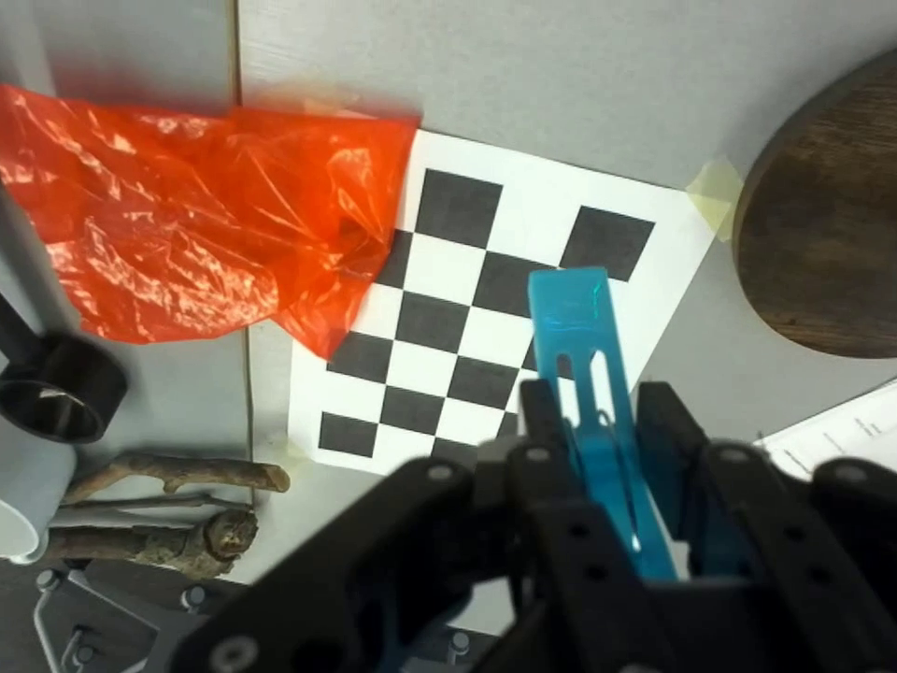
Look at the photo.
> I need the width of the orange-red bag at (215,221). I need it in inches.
7.3in
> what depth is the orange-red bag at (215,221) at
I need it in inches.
13.9in
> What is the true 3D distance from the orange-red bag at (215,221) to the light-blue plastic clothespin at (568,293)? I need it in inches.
9.3in
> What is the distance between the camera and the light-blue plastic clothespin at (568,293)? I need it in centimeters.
18.1cm
